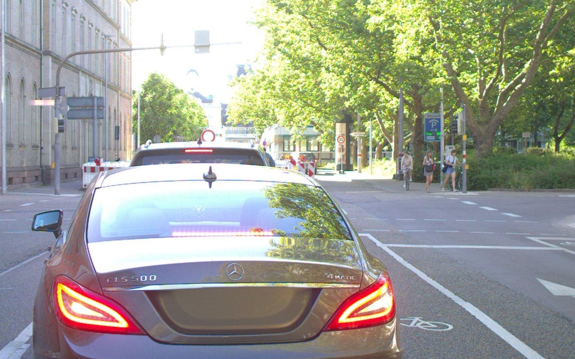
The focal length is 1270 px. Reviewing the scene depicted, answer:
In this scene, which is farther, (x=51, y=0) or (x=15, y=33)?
(x=51, y=0)

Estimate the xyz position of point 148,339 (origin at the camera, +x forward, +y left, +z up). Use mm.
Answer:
(5719, 629, -719)

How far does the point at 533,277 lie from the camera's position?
1612cm

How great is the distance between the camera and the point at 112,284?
5.73 metres

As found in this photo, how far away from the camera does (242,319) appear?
225 inches

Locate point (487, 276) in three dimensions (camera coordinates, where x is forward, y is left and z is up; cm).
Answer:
(1597, -251, -122)

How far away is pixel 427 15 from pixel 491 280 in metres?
40.2

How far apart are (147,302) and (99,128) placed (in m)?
64.7

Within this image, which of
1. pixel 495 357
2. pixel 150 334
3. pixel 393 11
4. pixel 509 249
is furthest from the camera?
pixel 393 11

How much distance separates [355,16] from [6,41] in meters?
24.1

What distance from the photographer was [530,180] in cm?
4957

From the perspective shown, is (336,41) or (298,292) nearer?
(298,292)

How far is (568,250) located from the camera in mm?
20879

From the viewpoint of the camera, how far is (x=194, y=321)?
5.71m

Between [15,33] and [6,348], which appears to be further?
[15,33]

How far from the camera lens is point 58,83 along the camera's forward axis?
56.5m

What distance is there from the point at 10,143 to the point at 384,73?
33596mm

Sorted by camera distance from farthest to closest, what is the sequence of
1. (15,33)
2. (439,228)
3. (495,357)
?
1. (15,33)
2. (439,228)
3. (495,357)

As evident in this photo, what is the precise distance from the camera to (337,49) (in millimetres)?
68124

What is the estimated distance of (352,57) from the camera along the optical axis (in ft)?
233

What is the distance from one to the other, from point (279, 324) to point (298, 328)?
0.09 metres

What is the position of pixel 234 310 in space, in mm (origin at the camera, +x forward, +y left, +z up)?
(5695, 239, -587)

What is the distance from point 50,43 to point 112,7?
19876mm
